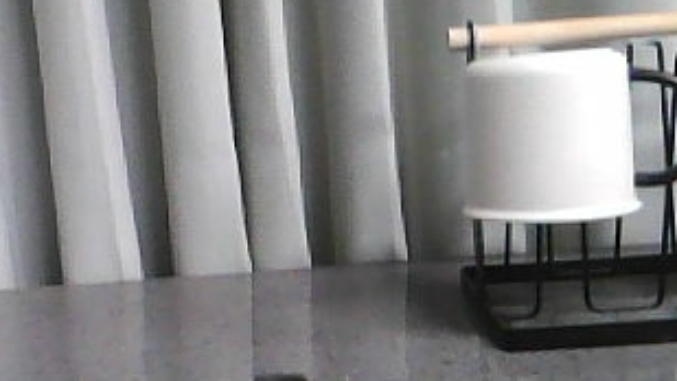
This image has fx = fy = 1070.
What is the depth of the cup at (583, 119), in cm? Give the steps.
True size: about 8.9 cm
Edges: (583, 49), (583, 220)
Apparent size = 220 - 49 = 171 px
Depth = focal length * true size / apparent size = 1070 * 8.9 / 171 = 55.7 cm
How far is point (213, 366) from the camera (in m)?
0.610
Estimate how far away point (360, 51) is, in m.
0.780
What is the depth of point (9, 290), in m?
0.799
